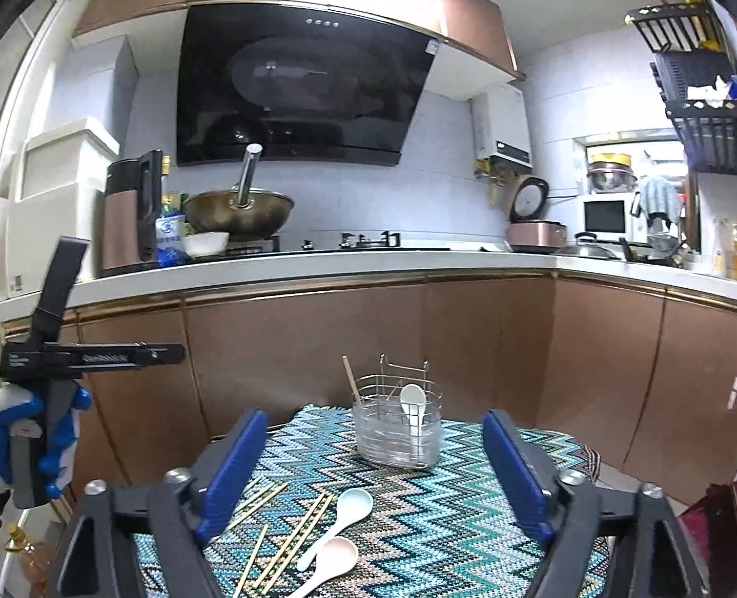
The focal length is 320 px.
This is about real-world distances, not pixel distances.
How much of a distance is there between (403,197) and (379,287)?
0.772m

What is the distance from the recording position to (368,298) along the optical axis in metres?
0.718

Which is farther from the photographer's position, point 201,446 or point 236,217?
point 236,217

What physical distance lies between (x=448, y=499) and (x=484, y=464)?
0.108 m

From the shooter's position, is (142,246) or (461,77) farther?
(461,77)

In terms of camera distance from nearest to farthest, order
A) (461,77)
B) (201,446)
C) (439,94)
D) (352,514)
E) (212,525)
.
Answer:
(212,525) → (352,514) → (201,446) → (461,77) → (439,94)

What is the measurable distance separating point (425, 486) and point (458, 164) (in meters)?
1.474

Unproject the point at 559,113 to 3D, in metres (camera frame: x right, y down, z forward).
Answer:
(1.075, -1.096, 1.341)

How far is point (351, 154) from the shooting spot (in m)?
1.175

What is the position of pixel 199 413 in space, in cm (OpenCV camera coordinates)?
(-36.8, 24.0, 58.2)

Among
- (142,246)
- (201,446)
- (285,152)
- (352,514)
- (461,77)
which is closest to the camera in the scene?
(352,514)

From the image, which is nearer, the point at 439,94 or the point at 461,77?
the point at 461,77

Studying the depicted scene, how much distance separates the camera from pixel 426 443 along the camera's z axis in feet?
1.455

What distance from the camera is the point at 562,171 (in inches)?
55.83

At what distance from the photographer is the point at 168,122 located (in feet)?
2.920

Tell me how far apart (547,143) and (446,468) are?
180.9 cm

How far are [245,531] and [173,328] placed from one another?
40.9 cm

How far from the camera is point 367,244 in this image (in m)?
1.017

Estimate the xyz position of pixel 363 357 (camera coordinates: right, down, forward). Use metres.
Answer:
(-0.012, 0.136, 0.733)

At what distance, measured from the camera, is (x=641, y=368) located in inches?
27.69

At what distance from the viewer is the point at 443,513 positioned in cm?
34.9

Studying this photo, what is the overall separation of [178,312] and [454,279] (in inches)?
26.22

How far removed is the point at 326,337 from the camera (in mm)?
689
